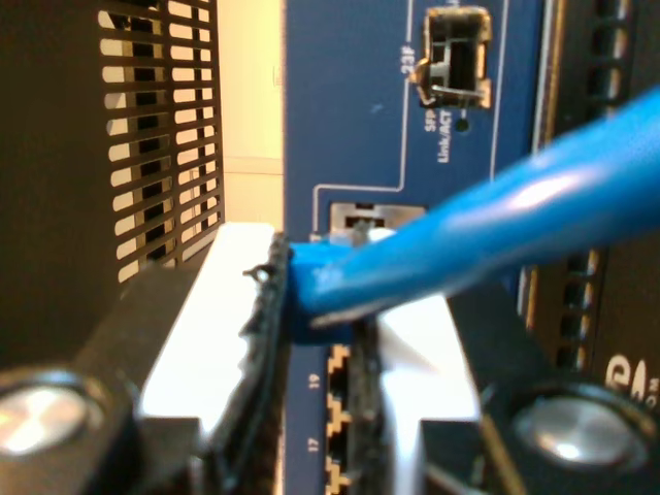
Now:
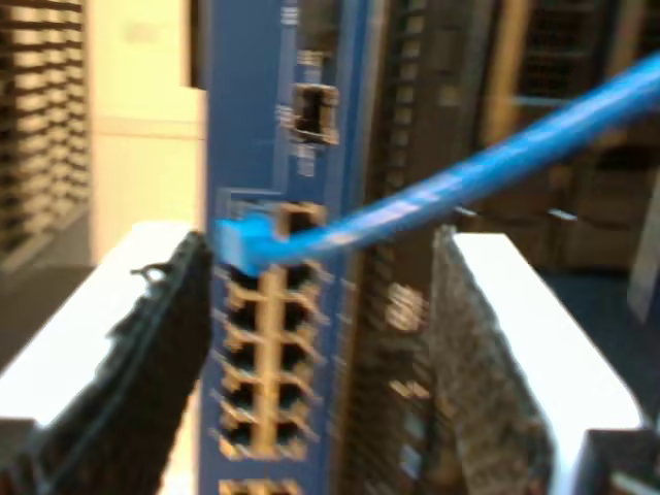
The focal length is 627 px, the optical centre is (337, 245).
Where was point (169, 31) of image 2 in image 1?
hidden
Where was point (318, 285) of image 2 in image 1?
hidden
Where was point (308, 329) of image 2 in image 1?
hidden
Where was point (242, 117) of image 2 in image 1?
[338, 69]
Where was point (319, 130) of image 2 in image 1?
[459, 84]
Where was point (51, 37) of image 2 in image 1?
[175, 57]
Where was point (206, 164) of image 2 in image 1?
[286, 147]
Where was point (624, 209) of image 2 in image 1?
out of view
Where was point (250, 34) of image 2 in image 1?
out of view
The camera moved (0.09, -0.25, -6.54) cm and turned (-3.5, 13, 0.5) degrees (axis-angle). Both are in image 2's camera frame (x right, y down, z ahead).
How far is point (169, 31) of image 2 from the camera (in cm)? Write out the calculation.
In image 1: hidden, so can't triangulate
Depth ~ 243.2 cm
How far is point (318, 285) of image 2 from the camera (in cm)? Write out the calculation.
In image 1: hidden, so can't triangulate
Depth ~ 18.8 cm
